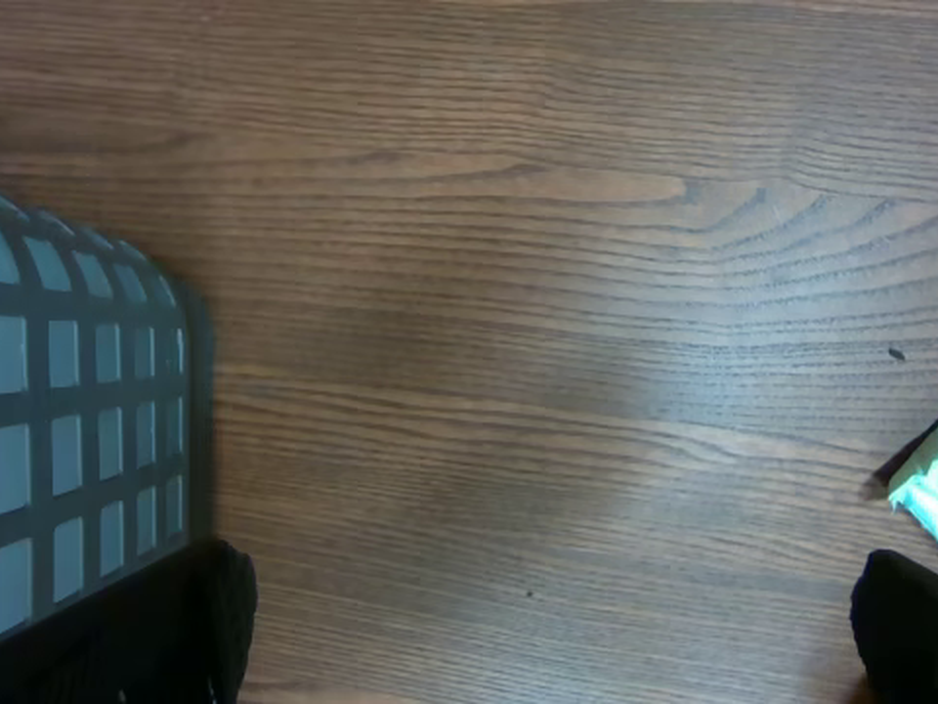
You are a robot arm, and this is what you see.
Q: If the grey grid basket at [57, 358] must leave the photo by the nearest side, which way does it travel, right or left?
A: left
Q: Would the grey grid basket at [57, 358] be on the left or right hand side of a person facing the camera head-on?
A: right
